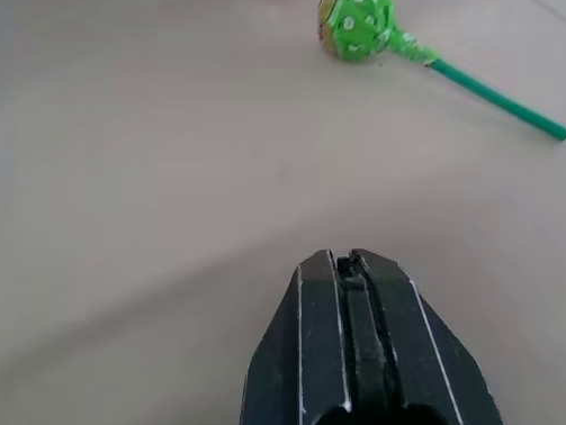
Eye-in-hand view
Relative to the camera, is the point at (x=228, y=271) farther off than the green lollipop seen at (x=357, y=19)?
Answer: nope
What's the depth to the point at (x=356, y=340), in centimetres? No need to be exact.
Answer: 6 cm
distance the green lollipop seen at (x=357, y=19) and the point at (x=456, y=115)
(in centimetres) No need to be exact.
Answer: 4 cm
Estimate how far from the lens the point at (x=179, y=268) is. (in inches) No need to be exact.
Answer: 4 in
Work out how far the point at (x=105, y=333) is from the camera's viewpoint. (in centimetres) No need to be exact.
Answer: 10 cm
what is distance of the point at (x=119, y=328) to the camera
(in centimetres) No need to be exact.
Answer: 10 cm
